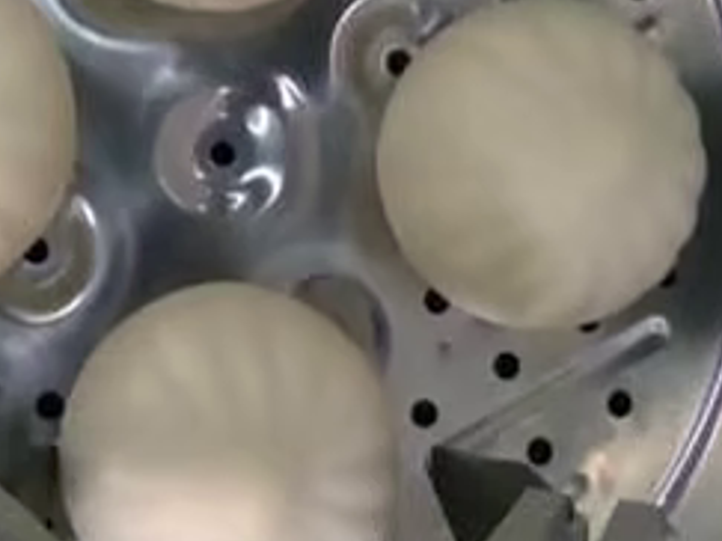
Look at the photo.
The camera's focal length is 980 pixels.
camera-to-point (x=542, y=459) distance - 10.0 inches.
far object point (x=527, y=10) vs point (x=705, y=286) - Point (x=705, y=286).
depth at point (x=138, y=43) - 9.1 inches.
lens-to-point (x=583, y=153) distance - 8.2 inches.
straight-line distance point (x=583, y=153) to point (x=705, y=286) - 2.8 inches.
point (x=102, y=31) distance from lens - 9.0 inches.
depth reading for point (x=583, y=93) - 8.3 inches.
